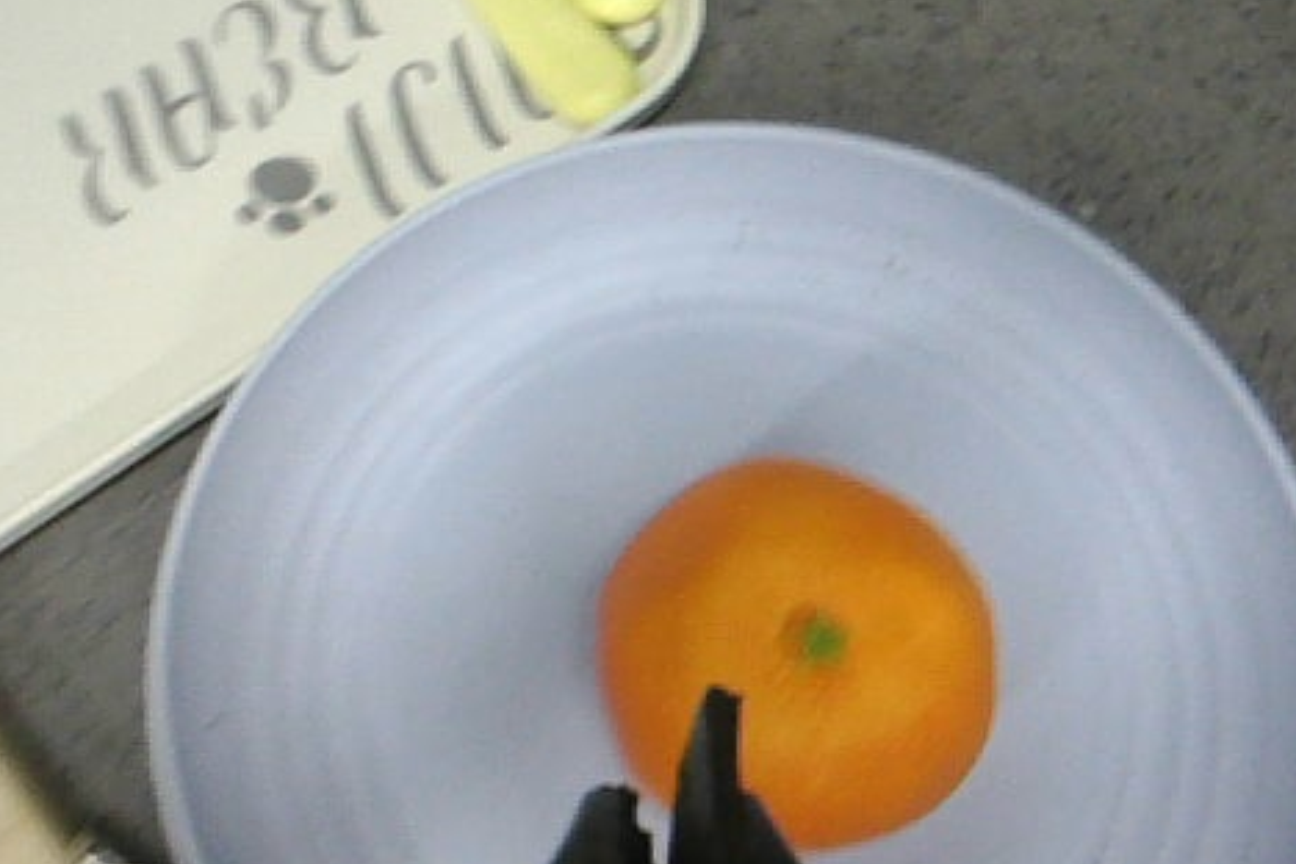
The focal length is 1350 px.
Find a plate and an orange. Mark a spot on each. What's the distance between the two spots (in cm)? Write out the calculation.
Plate: at (649, 308), depth ~ 29.4 cm
Orange: at (790, 585), depth ~ 22.6 cm
Gap in the image plane ~ 6.5 cm
Depth gap = 29.4 - 22.6 = 6.8 cm
Total distance = sqrt(gap in the image plane**2 + depth gap**2) = sqrt(6.5**2 + 6.8**2) = 9.4 cm
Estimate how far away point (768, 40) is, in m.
0.319
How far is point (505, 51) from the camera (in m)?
0.312
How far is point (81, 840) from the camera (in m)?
0.268
